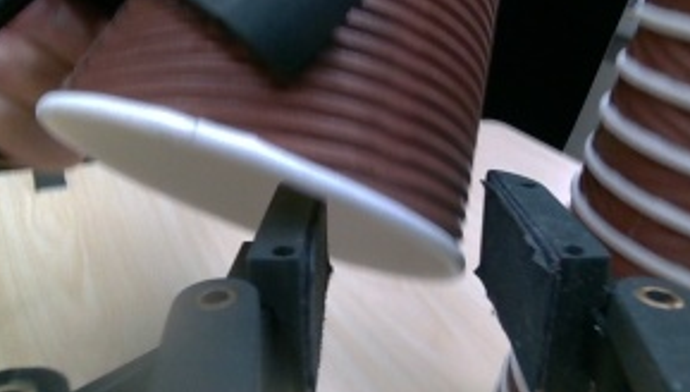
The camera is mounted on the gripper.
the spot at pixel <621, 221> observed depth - 138 millimeters
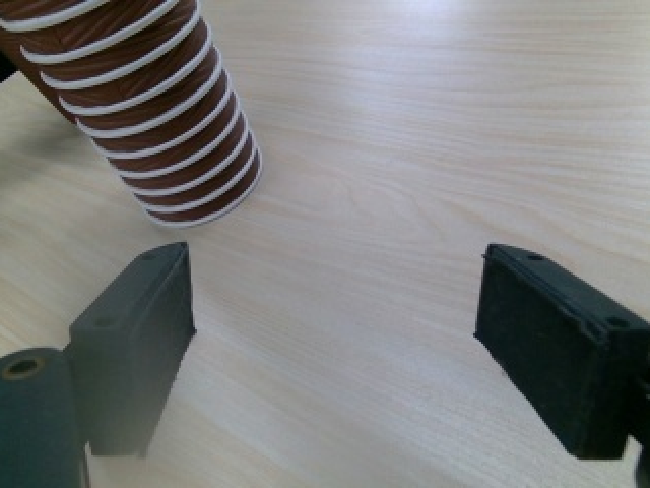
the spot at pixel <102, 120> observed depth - 212 millimeters
